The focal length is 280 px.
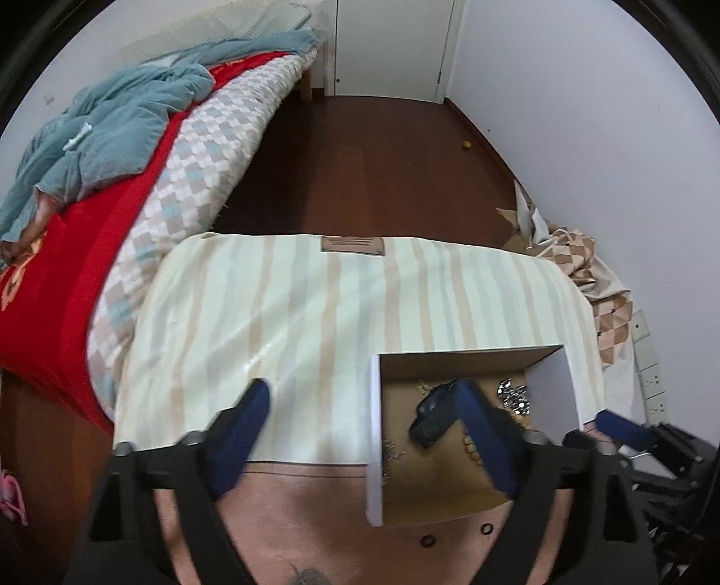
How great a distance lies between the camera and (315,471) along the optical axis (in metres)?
0.200

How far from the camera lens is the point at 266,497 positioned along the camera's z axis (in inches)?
7.21

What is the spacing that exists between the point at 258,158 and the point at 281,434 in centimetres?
133.2

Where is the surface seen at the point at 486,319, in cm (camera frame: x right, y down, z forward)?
(13.7, 1.6, 28.3)

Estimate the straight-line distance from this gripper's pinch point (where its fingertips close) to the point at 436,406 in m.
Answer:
0.089

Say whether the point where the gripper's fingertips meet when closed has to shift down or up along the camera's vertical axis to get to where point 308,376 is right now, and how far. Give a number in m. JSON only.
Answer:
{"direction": "down", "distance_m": 0.027}

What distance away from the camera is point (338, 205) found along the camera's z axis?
1005 millimetres

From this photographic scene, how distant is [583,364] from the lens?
259mm

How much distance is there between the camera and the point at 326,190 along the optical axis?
3.433ft

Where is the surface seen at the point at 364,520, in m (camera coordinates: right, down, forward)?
(0.002, 0.182, 0.181)

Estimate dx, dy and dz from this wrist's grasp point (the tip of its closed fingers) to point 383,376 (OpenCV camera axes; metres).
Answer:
(0.018, 0.026, 0.099)

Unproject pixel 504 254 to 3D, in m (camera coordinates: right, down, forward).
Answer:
(0.190, -0.068, 0.331)

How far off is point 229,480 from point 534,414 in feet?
0.899

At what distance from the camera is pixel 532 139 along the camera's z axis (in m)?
0.908

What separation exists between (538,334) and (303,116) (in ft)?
5.780

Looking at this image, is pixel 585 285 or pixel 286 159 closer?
pixel 585 285

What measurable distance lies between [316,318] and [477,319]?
0.560ft

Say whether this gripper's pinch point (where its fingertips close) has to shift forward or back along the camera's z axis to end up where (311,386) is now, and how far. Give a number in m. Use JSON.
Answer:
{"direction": "forward", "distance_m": 0.100}

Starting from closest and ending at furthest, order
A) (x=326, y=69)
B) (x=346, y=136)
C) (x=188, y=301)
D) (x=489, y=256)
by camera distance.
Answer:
(x=188, y=301), (x=489, y=256), (x=346, y=136), (x=326, y=69)

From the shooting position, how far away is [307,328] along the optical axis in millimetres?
256

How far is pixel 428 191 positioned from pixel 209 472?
1211 millimetres

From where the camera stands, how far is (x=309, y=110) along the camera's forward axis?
1473 millimetres

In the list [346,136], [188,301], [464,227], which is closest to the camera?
[188,301]

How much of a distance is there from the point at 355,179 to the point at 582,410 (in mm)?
1127

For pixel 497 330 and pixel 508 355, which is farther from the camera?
pixel 497 330

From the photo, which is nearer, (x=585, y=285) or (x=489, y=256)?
(x=489, y=256)

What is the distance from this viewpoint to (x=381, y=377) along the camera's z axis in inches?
9.13
